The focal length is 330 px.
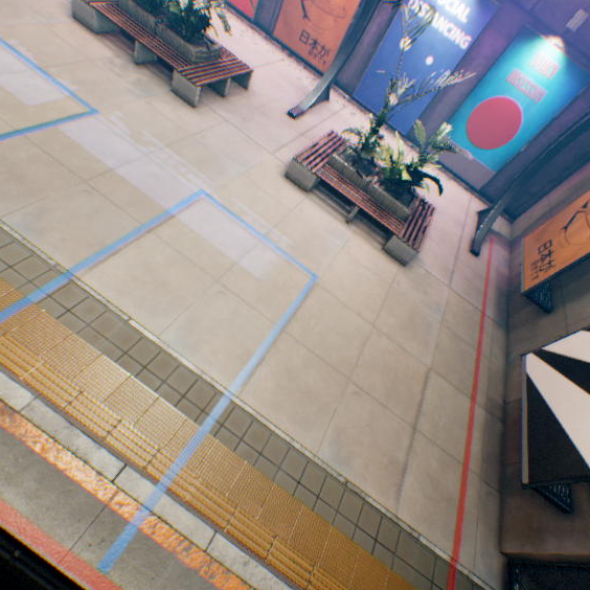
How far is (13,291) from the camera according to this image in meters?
4.65

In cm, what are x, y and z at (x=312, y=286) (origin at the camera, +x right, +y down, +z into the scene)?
(36, -19, 702)

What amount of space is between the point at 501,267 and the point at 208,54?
10.9m

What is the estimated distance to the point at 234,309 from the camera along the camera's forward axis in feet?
19.5

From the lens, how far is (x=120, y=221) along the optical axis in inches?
235

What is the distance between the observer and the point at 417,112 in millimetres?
12518

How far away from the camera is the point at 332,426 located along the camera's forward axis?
5466 millimetres

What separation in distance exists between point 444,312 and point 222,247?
5.65 m

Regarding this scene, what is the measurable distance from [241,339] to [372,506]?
3284mm

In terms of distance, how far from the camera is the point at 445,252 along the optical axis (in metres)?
10.0

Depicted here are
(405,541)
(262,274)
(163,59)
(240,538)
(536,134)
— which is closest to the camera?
(240,538)

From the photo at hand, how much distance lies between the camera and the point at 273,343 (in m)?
5.87

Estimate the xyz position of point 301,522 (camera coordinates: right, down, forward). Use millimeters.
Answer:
(93, 3091, 4532)

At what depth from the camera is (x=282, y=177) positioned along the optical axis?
28.7ft

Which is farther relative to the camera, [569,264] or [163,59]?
[163,59]

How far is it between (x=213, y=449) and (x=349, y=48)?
40.8 ft

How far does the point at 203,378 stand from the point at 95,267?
246 cm

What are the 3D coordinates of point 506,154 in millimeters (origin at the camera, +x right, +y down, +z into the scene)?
(7620, -5065, 12044)

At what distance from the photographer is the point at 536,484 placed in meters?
4.73

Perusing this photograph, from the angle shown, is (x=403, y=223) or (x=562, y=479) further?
(x=403, y=223)

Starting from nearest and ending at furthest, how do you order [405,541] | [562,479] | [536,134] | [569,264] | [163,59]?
[562,479], [405,541], [569,264], [163,59], [536,134]

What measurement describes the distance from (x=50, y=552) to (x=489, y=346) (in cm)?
899

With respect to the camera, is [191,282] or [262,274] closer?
[191,282]
